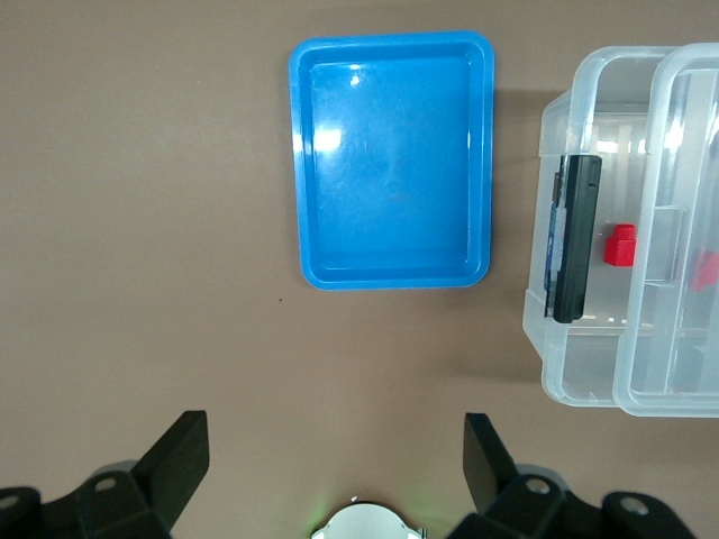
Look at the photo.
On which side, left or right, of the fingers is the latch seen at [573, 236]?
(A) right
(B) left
A
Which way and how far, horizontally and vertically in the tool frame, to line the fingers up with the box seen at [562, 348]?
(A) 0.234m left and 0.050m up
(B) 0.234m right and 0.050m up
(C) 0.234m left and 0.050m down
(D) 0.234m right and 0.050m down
D
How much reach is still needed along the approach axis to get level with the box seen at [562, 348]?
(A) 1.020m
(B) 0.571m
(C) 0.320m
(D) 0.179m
C
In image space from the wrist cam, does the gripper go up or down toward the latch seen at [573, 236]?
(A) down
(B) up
B
